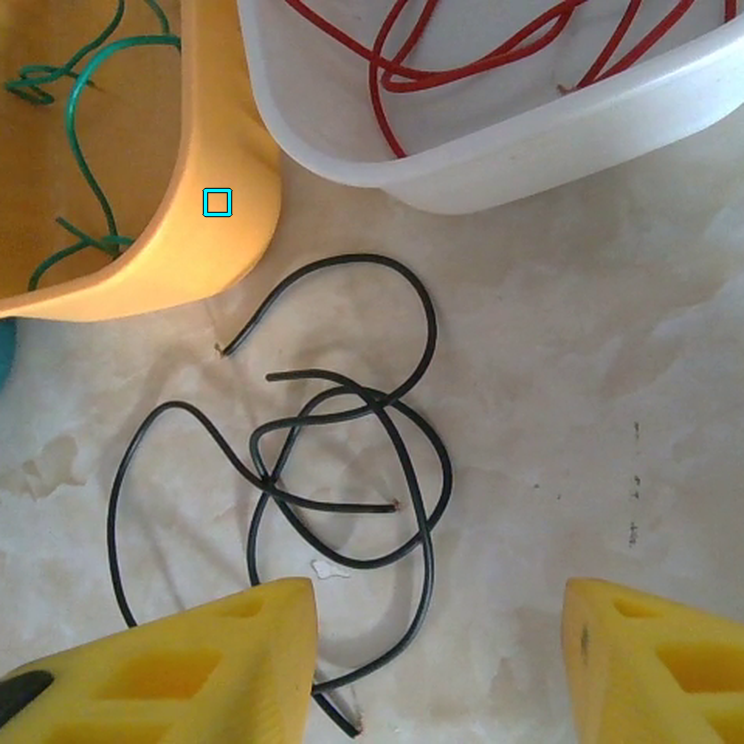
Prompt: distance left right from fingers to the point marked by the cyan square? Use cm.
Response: left 7.4 cm

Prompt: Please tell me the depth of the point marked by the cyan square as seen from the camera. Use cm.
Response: approximately 20.5 cm

